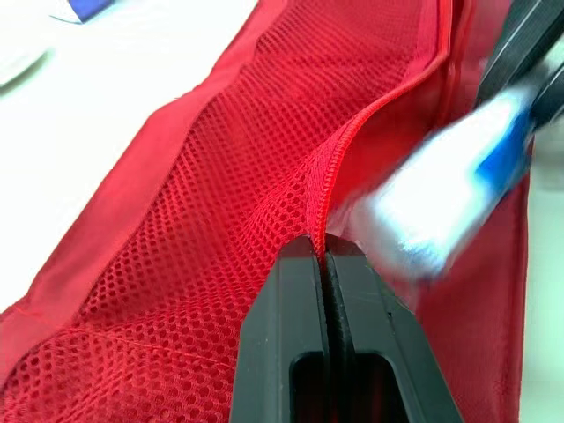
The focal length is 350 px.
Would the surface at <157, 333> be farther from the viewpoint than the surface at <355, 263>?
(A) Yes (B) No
A
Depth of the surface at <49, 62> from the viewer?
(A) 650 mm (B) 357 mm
B
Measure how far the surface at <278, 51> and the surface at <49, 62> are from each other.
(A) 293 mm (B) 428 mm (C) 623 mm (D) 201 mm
A
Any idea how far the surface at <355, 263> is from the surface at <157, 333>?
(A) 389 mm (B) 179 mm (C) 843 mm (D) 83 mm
D
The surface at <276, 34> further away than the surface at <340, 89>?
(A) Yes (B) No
A
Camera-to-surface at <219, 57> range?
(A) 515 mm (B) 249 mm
B
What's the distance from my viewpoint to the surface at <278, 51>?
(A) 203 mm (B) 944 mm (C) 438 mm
A
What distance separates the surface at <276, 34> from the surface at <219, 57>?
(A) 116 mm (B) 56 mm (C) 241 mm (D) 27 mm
B
